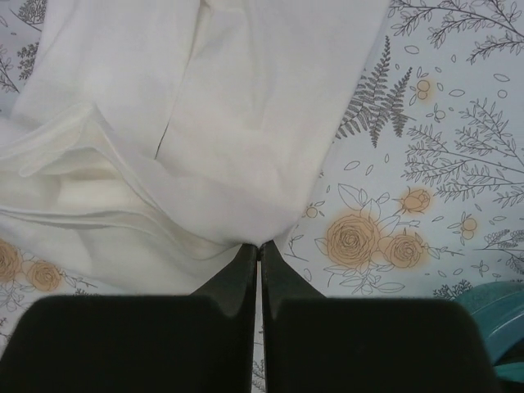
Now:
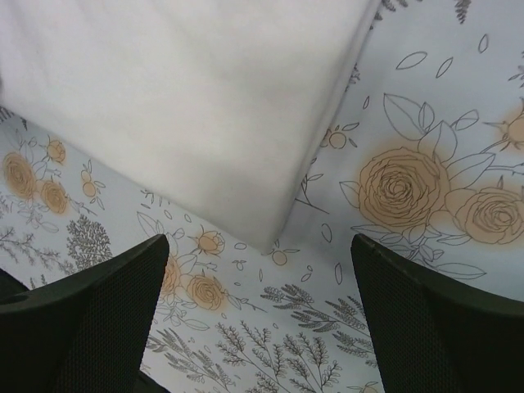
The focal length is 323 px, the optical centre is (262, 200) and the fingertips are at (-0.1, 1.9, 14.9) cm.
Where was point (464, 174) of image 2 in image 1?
[386, 228]
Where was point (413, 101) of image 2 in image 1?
[354, 188]
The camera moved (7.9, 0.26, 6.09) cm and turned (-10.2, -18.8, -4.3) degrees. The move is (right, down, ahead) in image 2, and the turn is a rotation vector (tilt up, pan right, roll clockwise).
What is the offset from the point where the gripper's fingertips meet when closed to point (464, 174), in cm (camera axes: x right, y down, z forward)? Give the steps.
Match in image 1: (386, 228)
Lens distortion: small
Corrected for the turn = (386, 228) rotated by (10.2, 18.8, 4.3) degrees = (530, 185)
Shift in x = 530 - 464 = 66 px
Pixels from centre = 530 - 262 = 268 px
Depth = (focal length * move right - pixels from centre * move ahead) / shift = (323 * 7.9 - 268 * 6.09) / 66 = (2551.7 - 1632.12) / 66 = 919.58 / 66 = 13.9 cm
Right of the camera = (x - centre x) * depth / focal length = (464 - 262) * 13.9 / 323 = 8.7 cm
Down from the camera = (y - centre y) * depth / focal length = (174 - 200) * 13.9 / 323 = -1.1 cm
Offset = (right, down, depth) - fingertips = (8.7, -1.1, 13.9) - (-0.1, 1.9, 14.9) = (8.8, -3.0, -1.0) cm
Between the fingers? no
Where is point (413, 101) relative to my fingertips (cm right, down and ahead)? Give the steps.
Match in image 1: (354, 188)
Lens distortion: small
Corrected for the turn = (354, 188) rotated by (10.2, 18.8, 4.3) degrees = (493, 135)
Shift in x = 493 - 413 = 80 px
Pixels from centre = 493 - 262 = 231 px
Depth = (focal length * move right - pixels from centre * move ahead) / shift = (323 * 7.9 - 231 * 6.09) / 80 = (2551.7 - 1406.79) / 80 = 1144.91 / 80 = 14.3 cm
Right of the camera = (x - centre x) * depth / focal length = (413 - 262) * 14.3 / 323 = 6.7 cm
Down from the camera = (y - centre y) * depth / focal length = (101 - 200) * 14.3 / 323 = -4.4 cm
Offset = (right, down, depth) - fingertips = (6.7, -4.4, 14.3) - (-0.1, 1.9, 14.9) = (6.8, -6.3, -0.6) cm
Between the fingers? no
